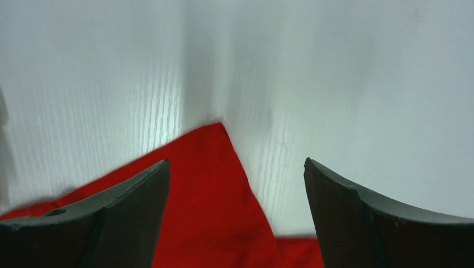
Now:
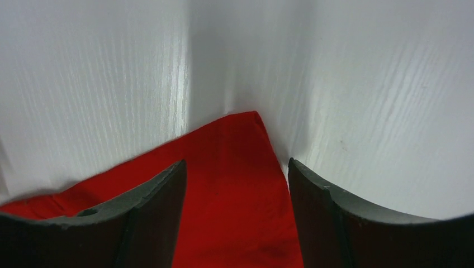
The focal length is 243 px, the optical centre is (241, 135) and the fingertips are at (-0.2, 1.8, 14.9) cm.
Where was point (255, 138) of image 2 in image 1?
[222, 144]
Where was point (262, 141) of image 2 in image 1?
[227, 146]
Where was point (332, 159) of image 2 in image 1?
[279, 157]
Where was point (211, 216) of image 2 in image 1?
[188, 212]
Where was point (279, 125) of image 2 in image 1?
[239, 133]
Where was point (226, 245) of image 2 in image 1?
[201, 237]
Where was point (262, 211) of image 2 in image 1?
[231, 205]
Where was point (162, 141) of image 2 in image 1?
[150, 149]
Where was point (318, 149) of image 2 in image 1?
[269, 150]
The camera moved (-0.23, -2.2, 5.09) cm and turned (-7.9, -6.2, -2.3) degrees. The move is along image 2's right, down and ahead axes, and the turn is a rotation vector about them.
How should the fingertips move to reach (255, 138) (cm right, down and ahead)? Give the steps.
In image 1: (222, 144)
Lens distortion: small
Corrected for the turn = (222, 144) rotated by (7.9, 6.2, 2.3) degrees = (249, 110)
Shift in y = 110 - 138 = -28 px
Pixels from centre = 110 - 135 = -25 px
Depth = (focal length × move down - pixels from centre × move ahead) / shift = (243 × (-2.2) - (-25) × 5.09) / (-28) = (-534.6 - (-127.25)) / (-28) = -407.35 / (-28) = 14.5 cm
Right of the camera = (x - centre x) × depth / focal length = (255 - 241) × 14.5 / 243 = 0.8 cm
Down from the camera = (y - centre y) × depth / focal length = (138 - 135) × 14.5 / 243 = 0.2 cm
From the fingertips = (right, down, depth) - fingertips = (0.8, 0.2, 14.5) - (-0.2, 1.8, 14.9) = (1.0, -1.6, -0.4) cm
Between the fingers? maybe
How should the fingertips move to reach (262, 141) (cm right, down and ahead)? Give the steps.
In image 1: (227, 146)
Lens distortion: small
Corrected for the turn = (227, 146) rotated by (7.9, 6.2, 2.3) degrees = (254, 112)
Shift in y = 112 - 141 = -29 px
Pixels from centre = 112 - 135 = -23 px
Depth = (focal length × move down - pixels from centre × move ahead) / shift = (243 × (-2.2) - (-23) × 5.09) / (-29) = (-534.6 - (-117.07)) / (-29) = -417.53 / (-29) = 14.4 cm
Right of the camera = (x - centre x) × depth / focal length = (262 - 241) × 14.4 / 243 = 1.2 cm
Down from the camera = (y - centre y) × depth / focal length = (141 - 135) × 14.4 / 243 = 0.4 cm
From the fingertips = (right, down, depth) - fingertips = (1.2, 0.4, 14.4) - (-0.2, 1.8, 14.9) = (1.4, -1.4, -0.5) cm
Between the fingers? maybe
